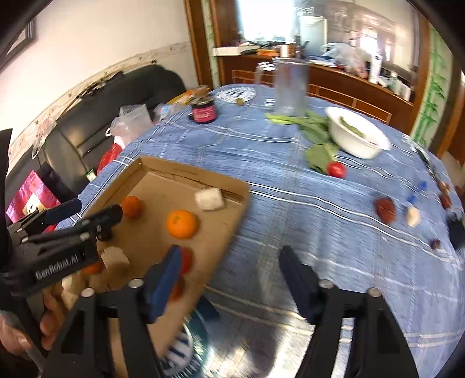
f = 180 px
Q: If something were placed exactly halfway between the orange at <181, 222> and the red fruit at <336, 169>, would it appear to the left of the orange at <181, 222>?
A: No.
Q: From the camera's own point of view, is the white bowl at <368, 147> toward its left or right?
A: Right.
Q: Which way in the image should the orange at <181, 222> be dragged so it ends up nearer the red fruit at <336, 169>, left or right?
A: Right.
